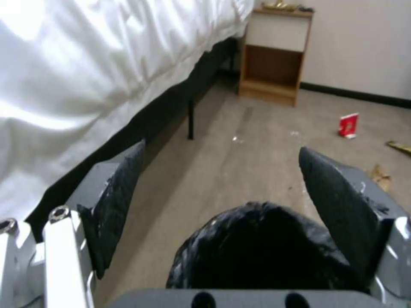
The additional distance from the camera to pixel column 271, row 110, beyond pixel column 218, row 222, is 108.4 cm.
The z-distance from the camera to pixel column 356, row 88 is 159.8 cm.
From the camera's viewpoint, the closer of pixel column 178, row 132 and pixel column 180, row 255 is pixel column 180, row 255.
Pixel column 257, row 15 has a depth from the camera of 131.1 cm.
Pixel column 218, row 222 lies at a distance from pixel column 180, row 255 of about 6.3 cm.
